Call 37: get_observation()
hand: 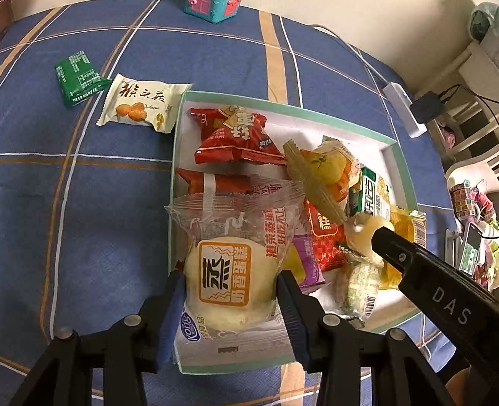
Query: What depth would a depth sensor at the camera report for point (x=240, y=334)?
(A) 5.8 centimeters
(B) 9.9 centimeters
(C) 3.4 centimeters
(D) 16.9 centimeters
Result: D
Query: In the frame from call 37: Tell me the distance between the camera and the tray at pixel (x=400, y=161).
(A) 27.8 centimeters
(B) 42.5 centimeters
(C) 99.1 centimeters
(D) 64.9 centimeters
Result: A
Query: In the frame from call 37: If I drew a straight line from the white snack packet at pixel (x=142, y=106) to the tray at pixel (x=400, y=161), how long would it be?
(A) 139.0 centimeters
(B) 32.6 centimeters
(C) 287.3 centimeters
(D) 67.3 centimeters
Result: B
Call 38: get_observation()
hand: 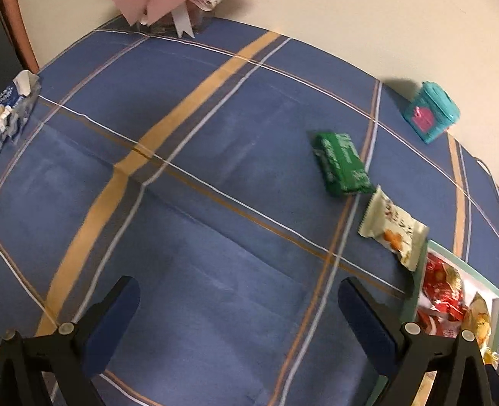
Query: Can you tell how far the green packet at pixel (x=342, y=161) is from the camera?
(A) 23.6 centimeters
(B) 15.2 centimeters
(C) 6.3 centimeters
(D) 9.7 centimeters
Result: A
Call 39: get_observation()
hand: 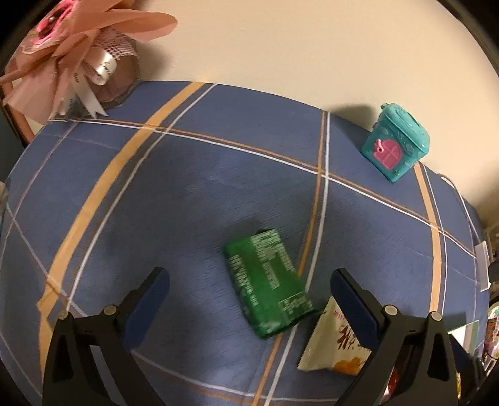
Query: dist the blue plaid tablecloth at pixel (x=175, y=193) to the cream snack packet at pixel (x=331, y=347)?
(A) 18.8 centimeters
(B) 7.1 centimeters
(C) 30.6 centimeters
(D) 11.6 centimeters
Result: A
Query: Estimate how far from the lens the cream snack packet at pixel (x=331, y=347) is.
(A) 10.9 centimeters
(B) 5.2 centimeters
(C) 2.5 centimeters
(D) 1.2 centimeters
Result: A
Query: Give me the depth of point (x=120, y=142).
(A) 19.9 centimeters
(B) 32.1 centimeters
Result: A
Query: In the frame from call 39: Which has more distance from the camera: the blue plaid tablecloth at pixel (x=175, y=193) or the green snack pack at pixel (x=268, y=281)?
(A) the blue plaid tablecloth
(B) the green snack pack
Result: A
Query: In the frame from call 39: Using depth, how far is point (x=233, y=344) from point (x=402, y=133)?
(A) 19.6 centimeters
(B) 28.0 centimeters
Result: B
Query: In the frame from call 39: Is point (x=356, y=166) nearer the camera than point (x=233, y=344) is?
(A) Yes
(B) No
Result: B
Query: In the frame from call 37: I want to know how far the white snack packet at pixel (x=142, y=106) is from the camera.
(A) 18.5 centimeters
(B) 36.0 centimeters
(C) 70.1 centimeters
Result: A
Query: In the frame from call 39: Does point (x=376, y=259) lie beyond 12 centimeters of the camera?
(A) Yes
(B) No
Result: A
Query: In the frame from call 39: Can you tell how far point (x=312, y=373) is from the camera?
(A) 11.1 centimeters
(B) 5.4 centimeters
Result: A
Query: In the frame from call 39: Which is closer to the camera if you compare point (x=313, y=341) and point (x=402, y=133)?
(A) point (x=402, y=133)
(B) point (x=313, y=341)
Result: B
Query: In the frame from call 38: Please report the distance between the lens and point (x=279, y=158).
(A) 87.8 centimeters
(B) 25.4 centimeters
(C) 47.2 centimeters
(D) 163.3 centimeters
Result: B
